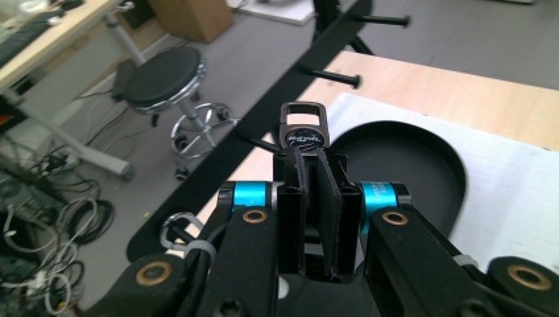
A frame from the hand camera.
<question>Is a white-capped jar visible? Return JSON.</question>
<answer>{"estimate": false}</answer>
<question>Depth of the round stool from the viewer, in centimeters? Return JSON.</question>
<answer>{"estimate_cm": 98.5}</answer>
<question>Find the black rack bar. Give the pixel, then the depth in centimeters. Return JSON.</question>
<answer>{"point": [264, 119], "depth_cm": 18.2}</answer>
